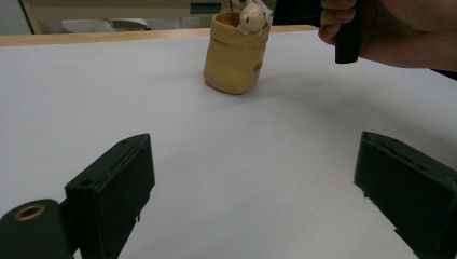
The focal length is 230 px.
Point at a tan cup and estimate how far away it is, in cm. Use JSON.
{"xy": [235, 49], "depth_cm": 25.7}
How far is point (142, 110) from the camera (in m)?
0.245
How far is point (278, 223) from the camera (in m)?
0.170
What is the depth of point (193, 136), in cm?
22.6
